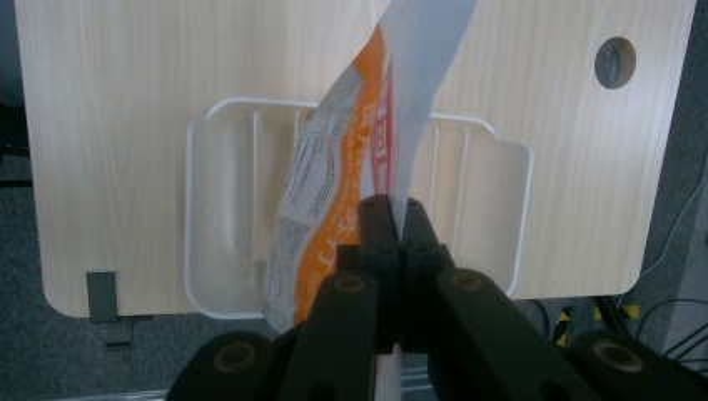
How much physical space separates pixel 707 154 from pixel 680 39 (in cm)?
114.0

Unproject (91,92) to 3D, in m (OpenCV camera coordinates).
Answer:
(-0.200, -0.082, 0.274)

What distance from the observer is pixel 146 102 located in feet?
0.924

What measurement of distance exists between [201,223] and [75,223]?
0.099 m

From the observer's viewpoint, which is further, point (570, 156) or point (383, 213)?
point (570, 156)

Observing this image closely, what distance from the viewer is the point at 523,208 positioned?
0.849 feet

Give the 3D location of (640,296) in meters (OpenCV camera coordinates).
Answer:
(0.957, 0.321, 1.200)

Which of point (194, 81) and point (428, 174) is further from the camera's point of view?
point (428, 174)

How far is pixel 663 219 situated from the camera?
1.177m

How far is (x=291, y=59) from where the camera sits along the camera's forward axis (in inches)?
11.67

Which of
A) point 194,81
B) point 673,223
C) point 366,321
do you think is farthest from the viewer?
point 673,223

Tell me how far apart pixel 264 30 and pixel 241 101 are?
8.1 centimetres

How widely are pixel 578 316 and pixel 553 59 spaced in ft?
2.749

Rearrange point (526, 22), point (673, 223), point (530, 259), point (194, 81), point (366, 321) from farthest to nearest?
1. point (673, 223)
2. point (530, 259)
3. point (526, 22)
4. point (194, 81)
5. point (366, 321)

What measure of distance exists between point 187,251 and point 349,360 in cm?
20.4

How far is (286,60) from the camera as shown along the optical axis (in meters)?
0.296

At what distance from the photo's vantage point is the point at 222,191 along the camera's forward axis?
0.302m

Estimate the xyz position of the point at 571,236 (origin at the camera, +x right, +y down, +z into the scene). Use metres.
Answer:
(0.226, 0.038, 0.374)

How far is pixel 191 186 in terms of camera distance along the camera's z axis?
0.221 meters

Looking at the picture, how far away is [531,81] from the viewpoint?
1.113 feet

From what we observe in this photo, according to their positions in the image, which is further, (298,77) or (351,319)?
(298,77)

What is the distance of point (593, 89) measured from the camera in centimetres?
35.2

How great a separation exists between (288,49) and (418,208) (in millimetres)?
238
